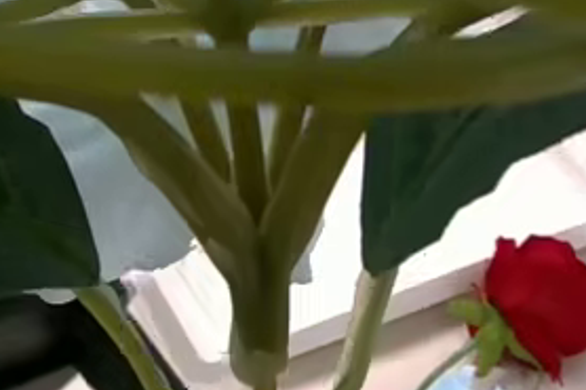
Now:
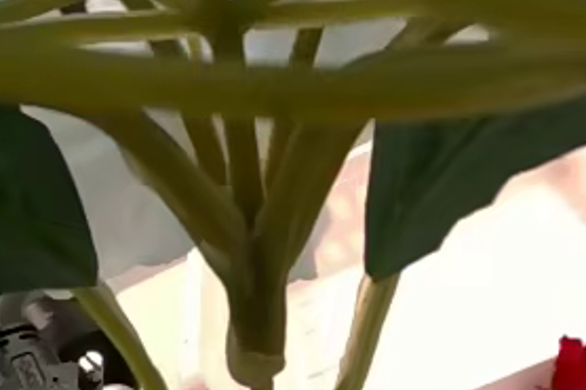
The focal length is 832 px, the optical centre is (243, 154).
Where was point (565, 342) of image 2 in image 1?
[501, 242]
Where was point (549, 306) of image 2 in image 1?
[489, 212]
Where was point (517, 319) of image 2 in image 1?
[459, 223]
